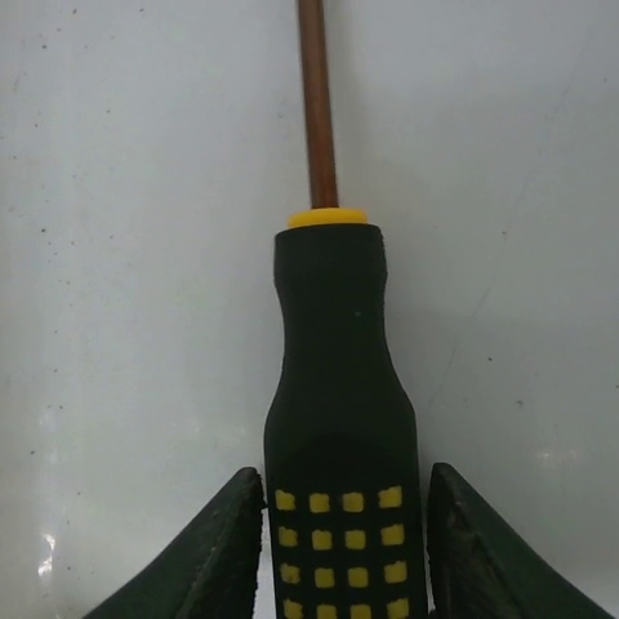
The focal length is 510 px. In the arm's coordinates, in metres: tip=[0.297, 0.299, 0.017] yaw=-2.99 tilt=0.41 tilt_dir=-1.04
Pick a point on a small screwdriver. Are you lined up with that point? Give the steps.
Small screwdriver: pixel (339, 431)
Spot straight below the gripper: (345, 494)
Offset right in the picture ≈ 0.002 m
Offset up in the picture ≈ 0.018 m
Picture right, in the arm's axes = (cos(yaw), sin(yaw)) = (cos(-2.99), sin(-2.99)) = (-0.989, -0.151)
Picture up, in the arm's axes = (-sin(yaw), cos(yaw)) = (0.151, -0.989)
Move = offset right * picture right + offset up * picture up = 0.002 * (-0.989, -0.151) + 0.018 * (0.151, -0.989) = (0.001, -0.018) m
New position = tip + move = (0.297, 0.299) + (0.001, -0.018) = (0.298, 0.281) m
Distance to move = sqrt(0.001^2 + (-0.018)^2) = 0.018 m
Lined up (within 0.02 m)? 0.018 < 0.02, so yes
